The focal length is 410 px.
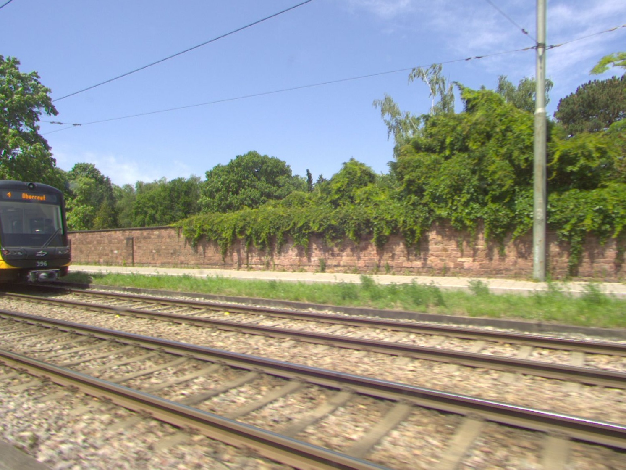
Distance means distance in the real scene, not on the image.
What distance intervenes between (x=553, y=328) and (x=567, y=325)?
0.90ft

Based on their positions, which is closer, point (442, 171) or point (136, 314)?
point (136, 314)

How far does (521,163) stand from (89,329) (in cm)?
1357

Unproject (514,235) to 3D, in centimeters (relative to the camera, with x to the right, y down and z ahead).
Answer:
(634, 2, 1272)

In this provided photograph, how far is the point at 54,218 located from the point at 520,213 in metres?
15.5

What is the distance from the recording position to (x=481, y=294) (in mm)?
8710

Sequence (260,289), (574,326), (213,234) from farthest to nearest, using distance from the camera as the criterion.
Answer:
(213,234) → (260,289) → (574,326)

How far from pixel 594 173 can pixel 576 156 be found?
0.78 meters

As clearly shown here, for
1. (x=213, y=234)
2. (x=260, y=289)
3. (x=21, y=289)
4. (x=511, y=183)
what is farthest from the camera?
(x=213, y=234)

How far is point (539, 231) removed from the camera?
1191 centimetres

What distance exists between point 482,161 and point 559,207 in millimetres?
2663

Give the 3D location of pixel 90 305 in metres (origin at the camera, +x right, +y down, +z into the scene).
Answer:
(-5.47, 1.66, 10.29)

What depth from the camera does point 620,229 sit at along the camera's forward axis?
11186 mm

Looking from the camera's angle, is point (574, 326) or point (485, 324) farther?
point (485, 324)

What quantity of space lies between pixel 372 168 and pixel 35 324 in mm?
12477

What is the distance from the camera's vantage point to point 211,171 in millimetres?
75156

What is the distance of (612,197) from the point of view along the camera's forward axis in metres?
11.4

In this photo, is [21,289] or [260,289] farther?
[21,289]

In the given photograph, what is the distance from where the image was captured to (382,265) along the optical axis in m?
15.3

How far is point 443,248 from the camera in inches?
553

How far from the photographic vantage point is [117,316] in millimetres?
9026

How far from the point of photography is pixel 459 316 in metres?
7.53

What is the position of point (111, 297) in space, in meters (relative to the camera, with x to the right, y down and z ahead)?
(-6.01, 1.79, 12.51)
